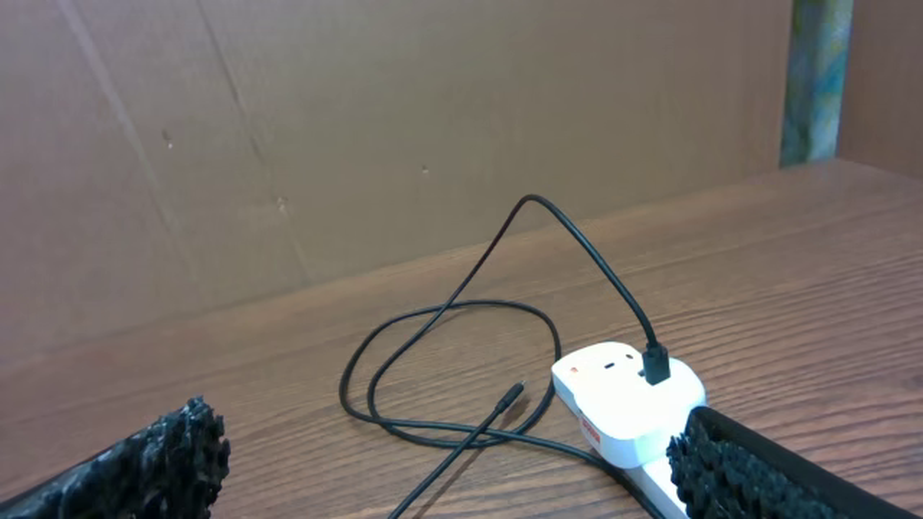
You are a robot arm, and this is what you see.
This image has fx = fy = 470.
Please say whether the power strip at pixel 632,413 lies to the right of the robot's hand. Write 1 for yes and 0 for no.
1
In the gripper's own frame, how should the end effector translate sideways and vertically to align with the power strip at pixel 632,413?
right by 3.7 inches / down by 4.4 inches
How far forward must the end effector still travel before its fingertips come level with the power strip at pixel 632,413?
about 4.9 inches
